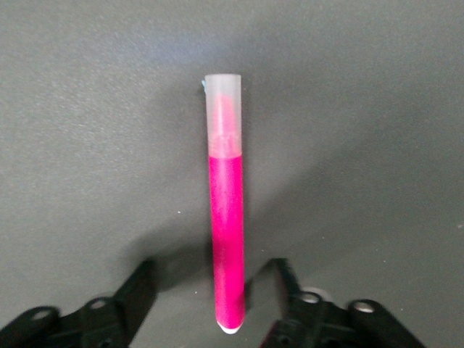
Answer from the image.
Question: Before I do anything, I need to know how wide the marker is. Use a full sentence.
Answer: The marker is approximately 16 mm in width.

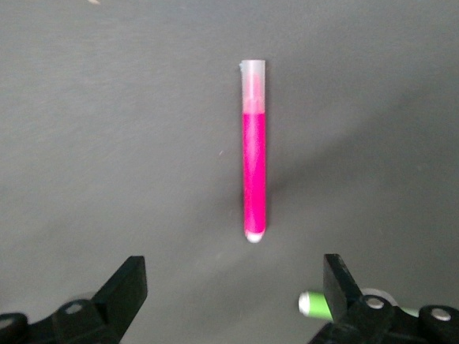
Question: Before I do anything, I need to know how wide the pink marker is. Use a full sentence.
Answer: The pink marker is approximately 17 mm in width.

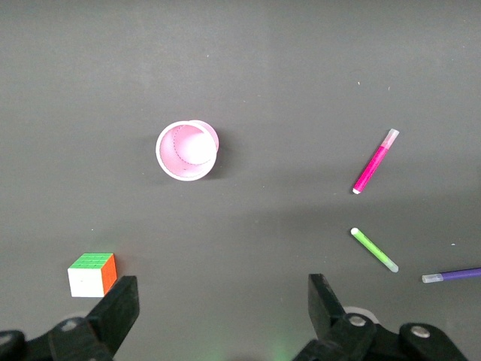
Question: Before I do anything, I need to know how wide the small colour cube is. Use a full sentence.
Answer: The small colour cube is approximately 90 mm in width.

